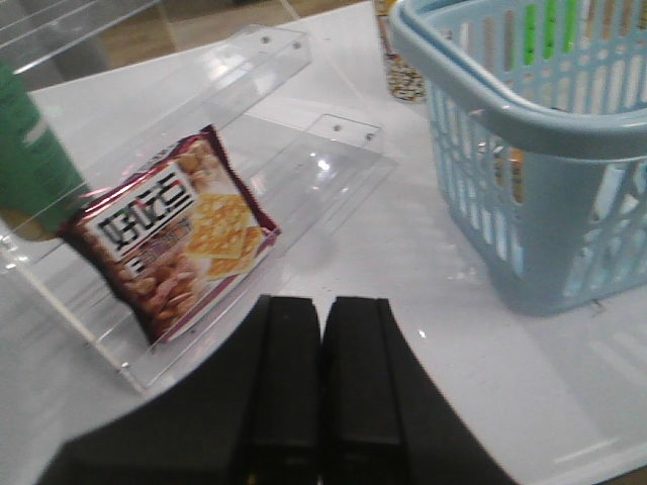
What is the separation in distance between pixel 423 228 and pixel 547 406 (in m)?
0.183

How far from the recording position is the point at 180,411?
0.238ft

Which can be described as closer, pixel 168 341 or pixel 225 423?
pixel 225 423

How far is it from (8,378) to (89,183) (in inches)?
7.17

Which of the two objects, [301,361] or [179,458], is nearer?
[179,458]

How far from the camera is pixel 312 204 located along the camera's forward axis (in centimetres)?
50.8

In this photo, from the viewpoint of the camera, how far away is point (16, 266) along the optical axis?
1.099 feet

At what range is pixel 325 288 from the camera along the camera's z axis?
0.423 meters

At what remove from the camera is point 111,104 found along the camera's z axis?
75.8 centimetres

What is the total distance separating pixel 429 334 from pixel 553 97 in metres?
0.256

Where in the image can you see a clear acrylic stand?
(303,152)

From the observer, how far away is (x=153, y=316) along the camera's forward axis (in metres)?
0.378

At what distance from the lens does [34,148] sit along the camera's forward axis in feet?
1.101

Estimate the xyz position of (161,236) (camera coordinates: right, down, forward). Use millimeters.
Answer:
(-123, 13, 374)

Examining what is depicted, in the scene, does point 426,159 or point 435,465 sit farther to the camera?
point 426,159

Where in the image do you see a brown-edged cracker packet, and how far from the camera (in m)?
(177, 237), 0.383 m

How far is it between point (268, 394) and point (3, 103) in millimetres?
316

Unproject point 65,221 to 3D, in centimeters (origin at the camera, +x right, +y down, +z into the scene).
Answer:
(-18.4, 0.1, 35.6)

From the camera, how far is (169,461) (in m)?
0.062
